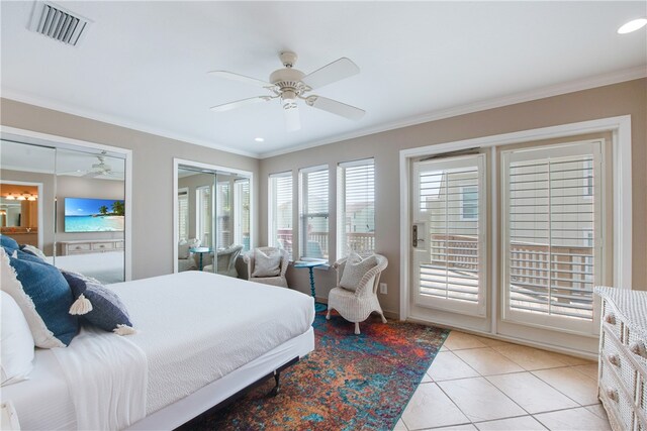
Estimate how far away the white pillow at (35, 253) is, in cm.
196.8
